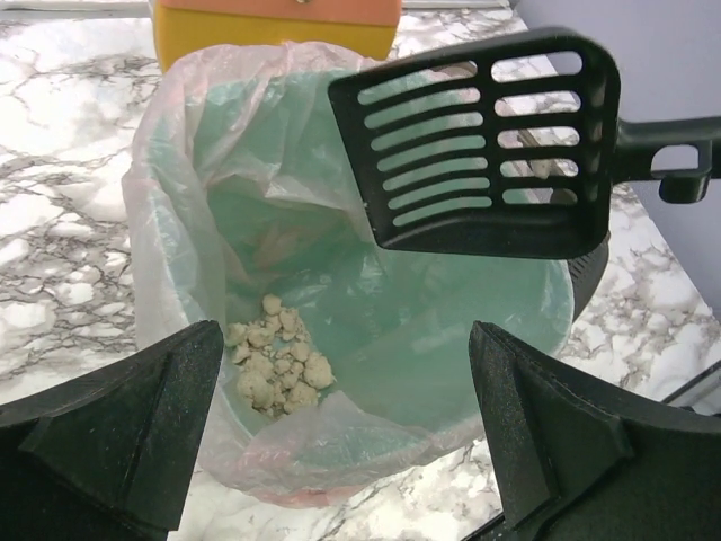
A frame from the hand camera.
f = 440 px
Would you say the spot at x=594, y=300 or the black slotted scoop @ x=484, y=158 is farther from the camera?
spot at x=594, y=300
Would you say the bag-lined bin @ x=439, y=327 or the spot at x=657, y=257 is farther from the camera?
spot at x=657, y=257
Would you say the spot at x=377, y=25 or the spot at x=566, y=504 is farther from the camera?
spot at x=377, y=25
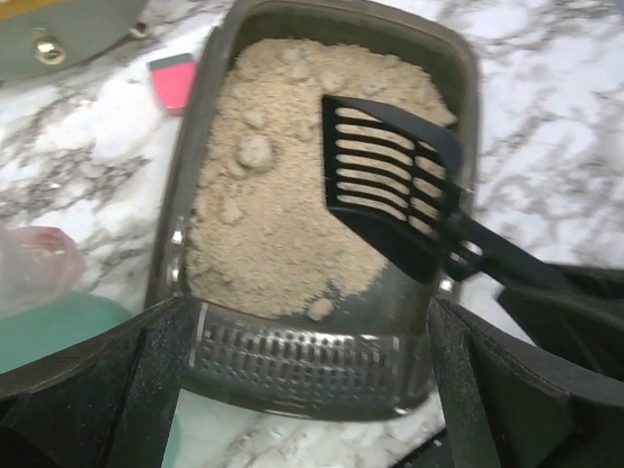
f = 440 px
Would you say the spot at x=413, y=11 or the scoop @ x=388, y=186 is farther from the camera?
spot at x=413, y=11
Would you say the spot at x=366, y=377 or the spot at x=444, y=150 is farther from the camera?
spot at x=366, y=377
Would you say the spot at x=482, y=433 or the spot at x=370, y=33 is farther from the camera?
spot at x=370, y=33
